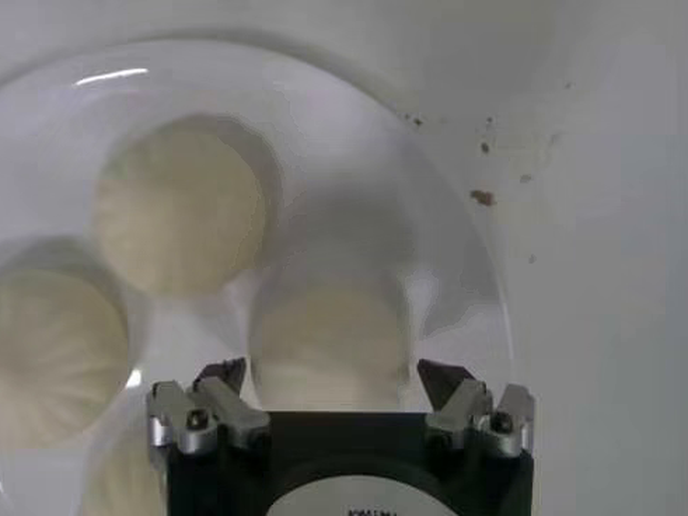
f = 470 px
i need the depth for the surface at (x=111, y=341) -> Maybe 8.2 inches.
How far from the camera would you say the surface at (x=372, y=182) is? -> Around 9.9 inches.
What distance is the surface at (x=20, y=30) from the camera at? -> That's 8.8 inches.
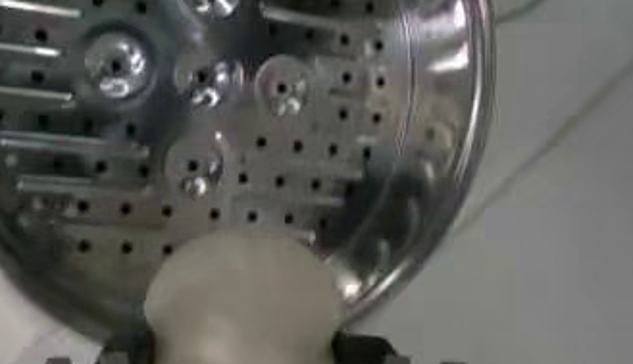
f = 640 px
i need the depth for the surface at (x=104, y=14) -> Maybe 13.4 inches.
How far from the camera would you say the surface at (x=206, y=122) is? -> Around 14.6 inches.
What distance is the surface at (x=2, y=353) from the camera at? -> That's 11.2 inches.
